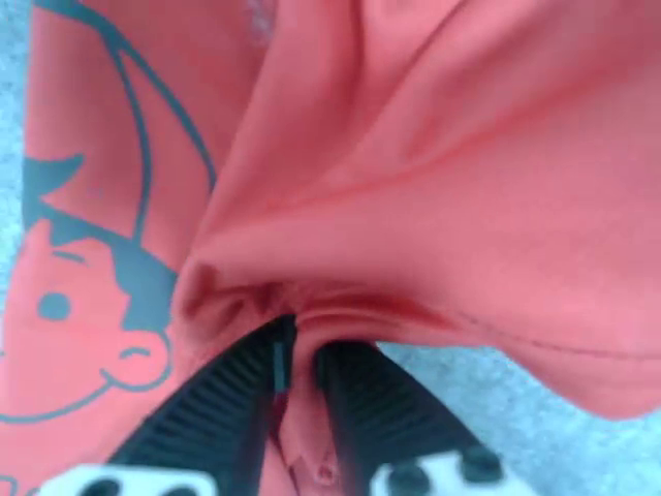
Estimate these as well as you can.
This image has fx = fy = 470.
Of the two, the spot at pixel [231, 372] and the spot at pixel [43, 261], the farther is the spot at pixel [43, 261].
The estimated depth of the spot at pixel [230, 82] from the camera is 12.0 centimeters.
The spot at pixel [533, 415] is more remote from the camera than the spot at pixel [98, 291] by 2.7 centimeters.
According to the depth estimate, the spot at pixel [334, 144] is 12.4 centimeters from the camera.
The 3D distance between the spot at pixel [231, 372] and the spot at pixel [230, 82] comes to 7.2 centimeters.
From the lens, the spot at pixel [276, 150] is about 12.2 centimeters away.
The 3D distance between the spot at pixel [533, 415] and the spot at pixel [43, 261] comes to 16.5 centimeters.
